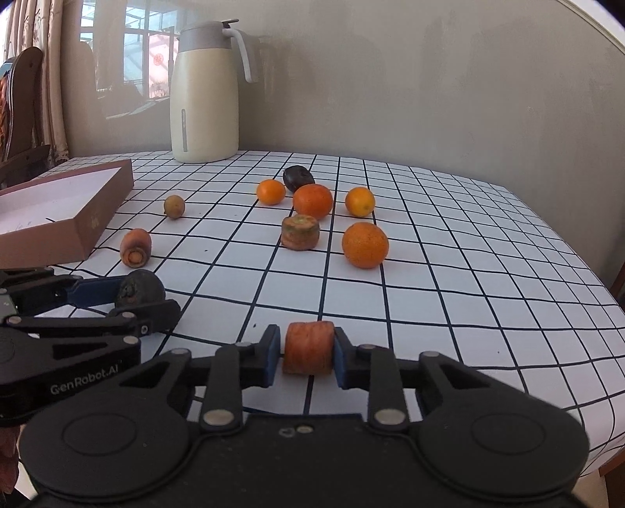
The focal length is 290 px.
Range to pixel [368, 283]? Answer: 227 mm
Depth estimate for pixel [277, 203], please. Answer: 338 mm
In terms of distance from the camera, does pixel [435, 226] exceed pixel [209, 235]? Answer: Yes
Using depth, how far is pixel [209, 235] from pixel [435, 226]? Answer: 254 mm
